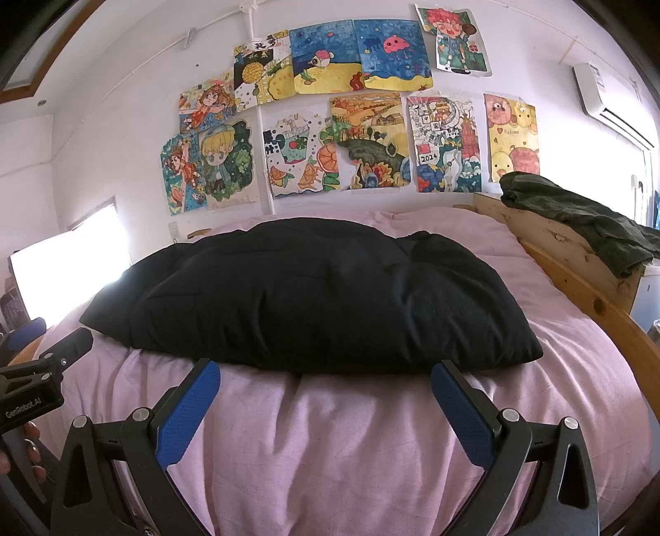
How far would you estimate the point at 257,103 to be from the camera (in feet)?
2.40

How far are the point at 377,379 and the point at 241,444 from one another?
119mm

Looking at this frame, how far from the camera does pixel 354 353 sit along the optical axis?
0.16 meters

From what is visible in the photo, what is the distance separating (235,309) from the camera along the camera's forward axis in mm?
179

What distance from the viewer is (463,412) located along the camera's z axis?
0.07 metres

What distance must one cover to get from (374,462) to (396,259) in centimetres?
18.5

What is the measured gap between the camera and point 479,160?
0.71m

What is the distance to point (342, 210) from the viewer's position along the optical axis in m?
0.88

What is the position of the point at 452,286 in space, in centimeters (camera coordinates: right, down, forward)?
(10.1, 0.0, 18.3)

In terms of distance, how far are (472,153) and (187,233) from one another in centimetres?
126.9

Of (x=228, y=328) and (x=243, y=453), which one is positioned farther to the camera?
(x=228, y=328)

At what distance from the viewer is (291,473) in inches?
5.17

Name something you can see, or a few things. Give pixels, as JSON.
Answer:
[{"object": "dark green garment", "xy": [578, 219]}]

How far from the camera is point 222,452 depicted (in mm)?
143

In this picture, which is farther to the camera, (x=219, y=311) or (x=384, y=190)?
(x=384, y=190)

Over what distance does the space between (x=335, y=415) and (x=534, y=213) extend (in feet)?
1.88

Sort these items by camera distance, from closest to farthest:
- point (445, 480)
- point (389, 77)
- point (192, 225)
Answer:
point (445, 480), point (389, 77), point (192, 225)

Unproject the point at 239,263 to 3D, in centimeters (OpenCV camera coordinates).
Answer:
(-7.4, -2.0, 20.3)
